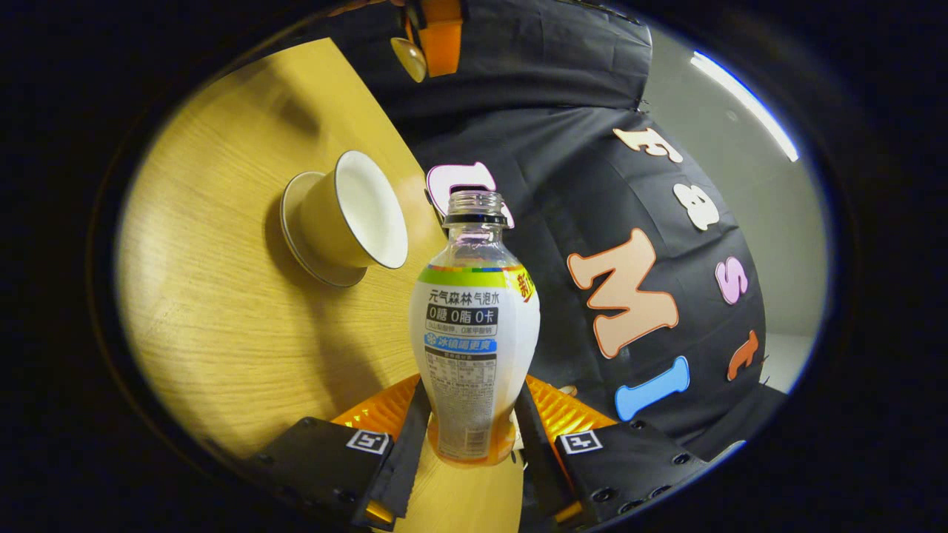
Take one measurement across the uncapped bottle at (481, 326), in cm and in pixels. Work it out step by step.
True span ~ 5.8 cm
Opposite edges: (409, 320), (538, 332)
Span in pixels = sqrt((538 - 409)**2 + (332 - 320)**2) = 130 px
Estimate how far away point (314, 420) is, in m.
0.061
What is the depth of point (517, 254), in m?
0.761
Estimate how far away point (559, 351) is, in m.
0.658
